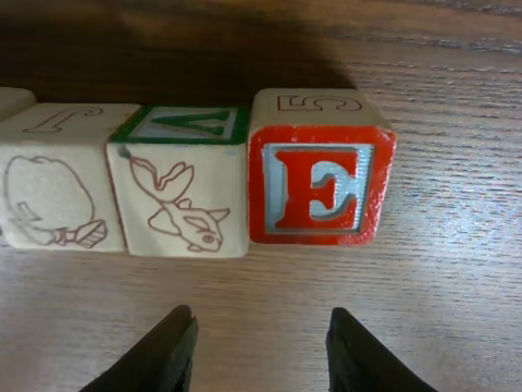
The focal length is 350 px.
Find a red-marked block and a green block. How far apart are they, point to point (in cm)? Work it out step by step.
Red-marked block: at (321, 146), depth ≈ 7.3 cm
Green block: at (161, 124), depth ≈ 8.3 cm
Offset across the image ≈ 3.6 cm
Depth offset = 8.3 − 7.3 = 1.0 cm
Straight-line distance = √(offset across the image² + depth offset²) = √(3.6² + 1.0²) = 3.7 cm
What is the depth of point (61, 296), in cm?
13.9
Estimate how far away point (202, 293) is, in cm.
13.6
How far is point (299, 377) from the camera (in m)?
0.161
